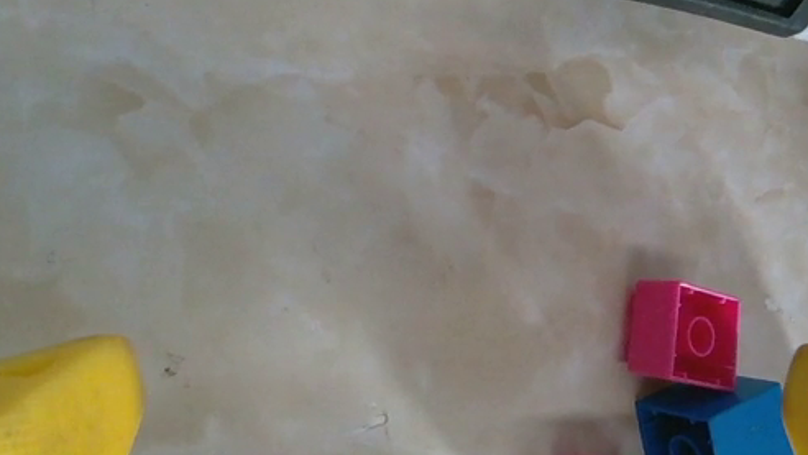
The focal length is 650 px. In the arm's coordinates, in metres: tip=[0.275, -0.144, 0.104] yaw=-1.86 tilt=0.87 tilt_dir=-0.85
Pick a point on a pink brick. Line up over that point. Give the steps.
Pink brick: pixel (682, 334)
Where the gripper would land: (277, 339)
Gap right in the image ≈ 0.129 m
Gap up in the image ≈ 0.001 m
Image right, in the arm's axes = (cos(yaw), sin(yaw)) = (cos(-1.86), sin(-1.86)) = (-0.285, -0.958)
Image up, in the arm's axes = (-sin(yaw), cos(yaw)) = (0.958, -0.285)
Move = gap right × image right + gap up × image up = 0.129 × (-0.285, -0.958) + 0.001 × (0.958, -0.285) = (-0.036, -0.124) m
Goal = tip + move = (0.275, -0.144) + (-0.036, -0.124) = (0.239, -0.268) m
Length of the move = √((-0.036)² + (-0.124)²) = 0.129 m
Lined up before the move (within 0.02 m)? 0.129 ≥ 0.02, so no
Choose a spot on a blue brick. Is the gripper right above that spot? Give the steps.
Blue brick: pixel (725, 441)
Where the gripper would land: (277, 339)
Gap right in the image ≈ 0.132 m
Gap up in the image ≈ -0.032 m
Image right, in the arm's axes = (cos(yaw), sin(yaw)) = (cos(-1.86), sin(-1.86)) = (-0.285, -0.958)
Image up, in the arm's axes = (-sin(yaw), cos(yaw)) = (0.958, -0.285)
Move = gap right × image right + gap up × image up = 0.132 × (-0.285, -0.958) + (-0.032) × (0.958, -0.285) = (-0.068, -0.117) m
Goal = tip + move = (0.275, -0.144) + (-0.068, -0.117) = (0.207, -0.261) m
Length of the move = √((-0.068)² + (-0.117)²) = 0.135 m
Lined up (within 0.02 m)? 0.135 ≥ 0.02, so no
